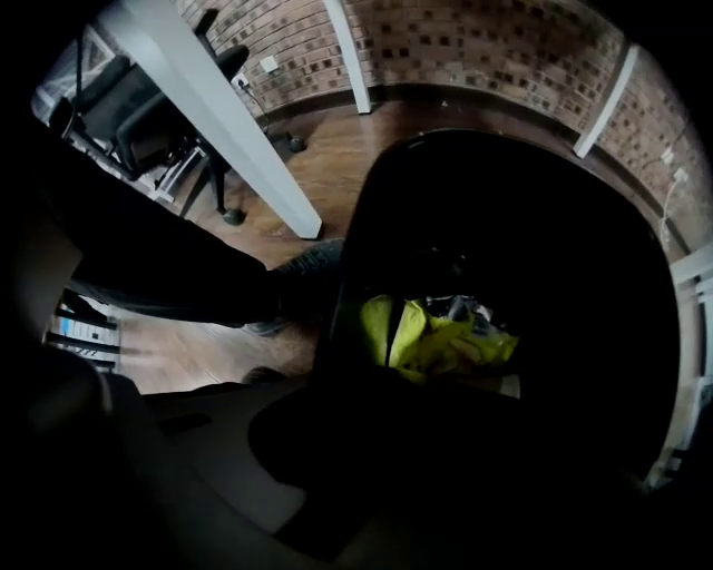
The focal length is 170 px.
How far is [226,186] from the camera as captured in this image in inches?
23.46

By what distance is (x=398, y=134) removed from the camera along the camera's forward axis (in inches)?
18.92

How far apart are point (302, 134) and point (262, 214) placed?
0.52 m

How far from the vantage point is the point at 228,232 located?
0.47 metres

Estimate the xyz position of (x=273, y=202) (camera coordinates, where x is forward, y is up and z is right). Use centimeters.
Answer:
(26.1, 14.2, -14.7)

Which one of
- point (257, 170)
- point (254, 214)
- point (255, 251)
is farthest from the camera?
point (254, 214)

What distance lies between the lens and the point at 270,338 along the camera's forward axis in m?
0.34

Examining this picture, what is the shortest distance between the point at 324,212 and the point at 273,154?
21.7cm

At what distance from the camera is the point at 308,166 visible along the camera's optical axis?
1.649 feet

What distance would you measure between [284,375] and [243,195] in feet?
2.11

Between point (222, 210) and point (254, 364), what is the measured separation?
0.51 m

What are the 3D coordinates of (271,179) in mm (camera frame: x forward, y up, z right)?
(221, 161, -134)

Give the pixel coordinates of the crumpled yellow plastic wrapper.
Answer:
(440,341)

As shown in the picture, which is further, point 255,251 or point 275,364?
point 255,251

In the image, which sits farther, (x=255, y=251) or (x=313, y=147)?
(x=313, y=147)

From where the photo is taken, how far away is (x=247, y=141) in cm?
15.9

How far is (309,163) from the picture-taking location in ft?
1.68

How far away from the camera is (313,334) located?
0.32m
